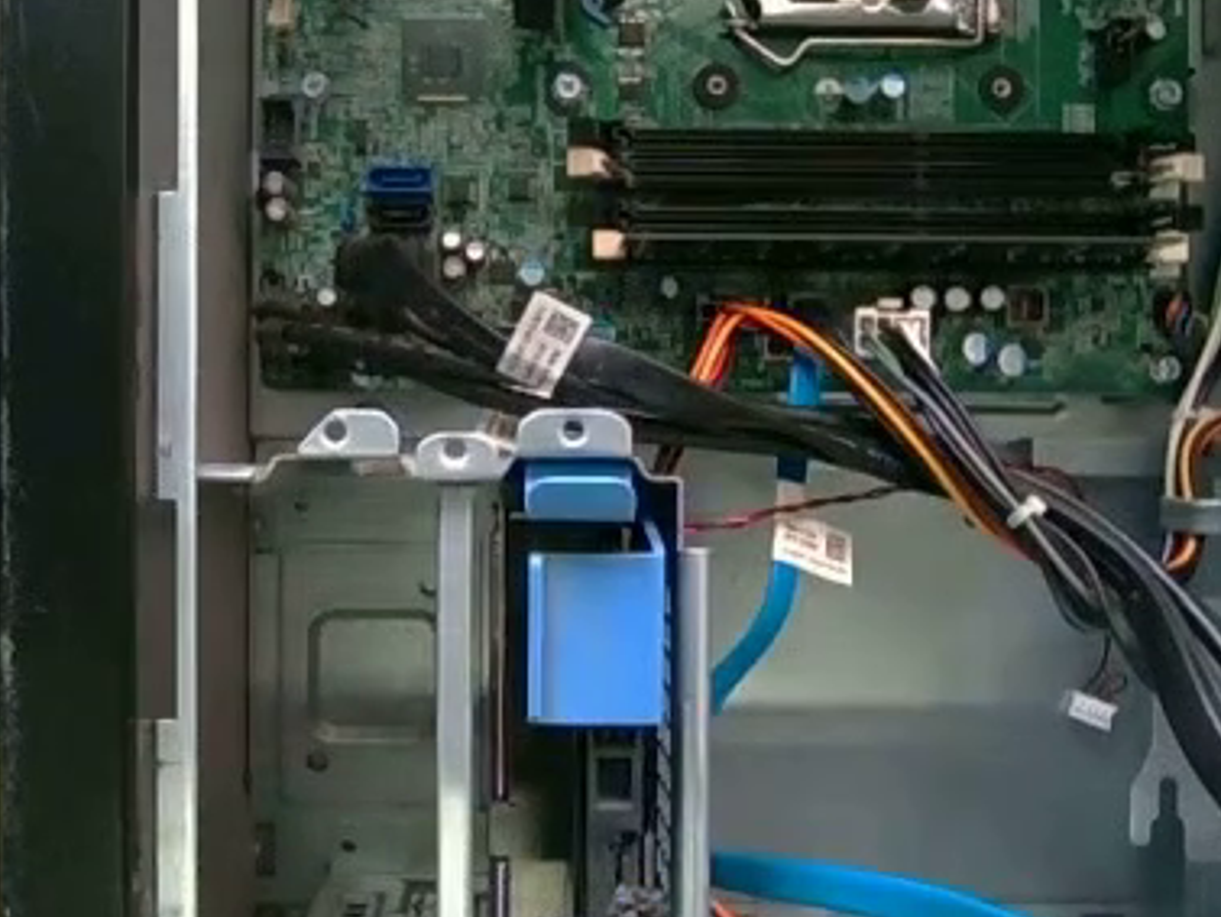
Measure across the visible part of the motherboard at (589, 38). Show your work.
Real size: about 24.4 cm
Opposite edges: (260, 38), (1190, 38)
Apparent size = 1190 - 260 = 930 px
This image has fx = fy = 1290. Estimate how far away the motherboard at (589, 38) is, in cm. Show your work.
Depth = focal length * real size / apparent size = 1290 * 24.4 / 930 = 33.8 cm
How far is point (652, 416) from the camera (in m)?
0.28
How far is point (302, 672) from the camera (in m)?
0.35
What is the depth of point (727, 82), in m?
0.33
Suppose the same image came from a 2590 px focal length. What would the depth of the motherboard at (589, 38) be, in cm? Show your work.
Depth = focal length * real size / apparent size = 2590 * 24.4 / 930 = 68.0 cm
